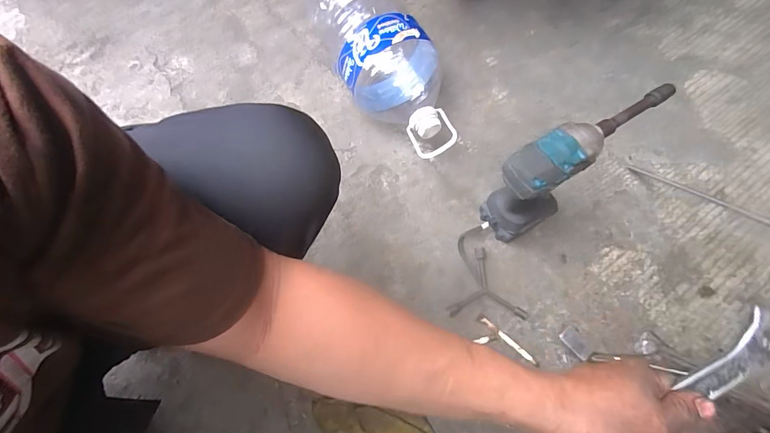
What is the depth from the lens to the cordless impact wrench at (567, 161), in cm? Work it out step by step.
Opposite edges: (503, 242), (661, 85)
Actual span across the line of sight ≈ 33.7 cm
Span in the image = √((661 - 503)² + (242 - 85)²) = 223 px
Focal length ≈ 400 px
Depth = focal length · actual span / span in the image = 400 · 33.7 / 223 = 60.4 cm
